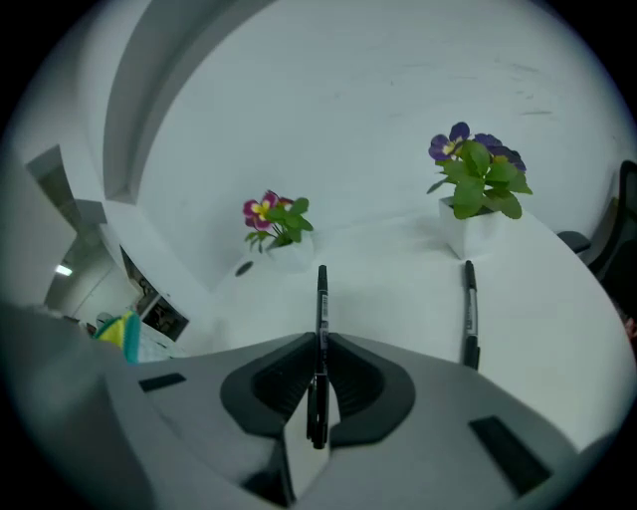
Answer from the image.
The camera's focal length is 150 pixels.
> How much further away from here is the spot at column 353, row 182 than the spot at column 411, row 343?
~170 millimeters
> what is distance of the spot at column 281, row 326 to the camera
~214 millimeters
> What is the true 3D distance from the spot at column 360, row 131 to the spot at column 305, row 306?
~330 millimeters
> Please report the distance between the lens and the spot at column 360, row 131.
~231 millimeters
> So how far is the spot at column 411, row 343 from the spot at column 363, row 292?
~89 millimeters
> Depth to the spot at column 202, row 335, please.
~276 millimeters
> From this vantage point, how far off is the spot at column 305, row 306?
~226 millimeters
